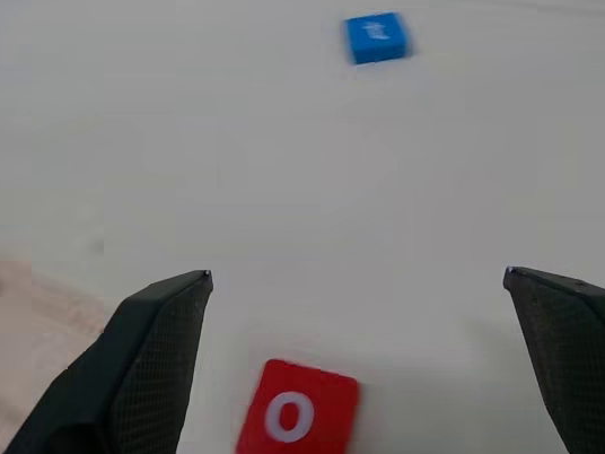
**Question:** Calculate the distance from the blue block seen at (375, 38) to pixel (32, 297).
1) 34.5 cm
2) 19.9 cm
**Answer:** 2

**Question:** Say which is nearer to the lens: pixel (344, 53) or pixel (186, 280).
1) pixel (344, 53)
2) pixel (186, 280)
**Answer:** 2

**Question:** Between pixel (55, 306) and pixel (358, 59), which is at greater depth?
1) pixel (55, 306)
2) pixel (358, 59)
**Answer:** 2

**Question:** What's the distance to the blue block seen at (375, 38) from the camera position?
1) 6.1 cm
2) 23.3 cm
3) 45.6 cm
4) 11.9 cm
**Answer:** 2

**Question:** Let me know the depth of pixel (563, 366).
1) 3.8 cm
2) 7.8 cm
**Answer:** 2

**Question:** Report the point-to-point distance between pixel (563, 366) and pixel (186, 280).
1) 21.0 cm
2) 12.5 cm
3) 7.5 cm
**Answer:** 3

**Question:** Verify: pixel (116, 384) has smaller depth from the camera than pixel (32, 297).
1) Yes
2) No
**Answer:** 1

